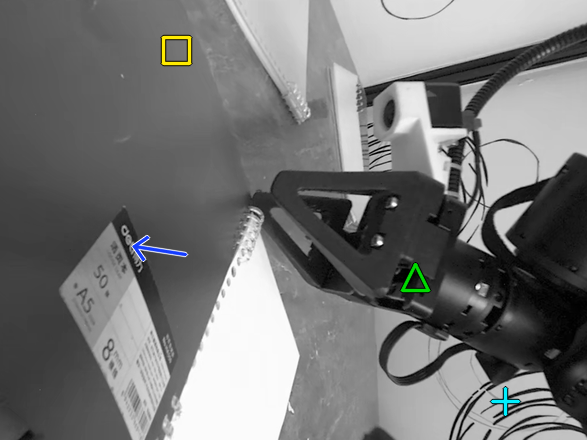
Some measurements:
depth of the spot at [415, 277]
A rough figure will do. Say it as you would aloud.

Twenty-three centimetres.

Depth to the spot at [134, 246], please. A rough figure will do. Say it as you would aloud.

Sixteen centimetres.

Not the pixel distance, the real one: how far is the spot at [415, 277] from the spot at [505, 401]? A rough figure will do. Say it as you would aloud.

Fifty-nine centimetres.

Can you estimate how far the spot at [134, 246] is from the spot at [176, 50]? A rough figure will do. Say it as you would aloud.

Eleven centimetres.

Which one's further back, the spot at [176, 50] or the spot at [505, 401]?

The spot at [505, 401].

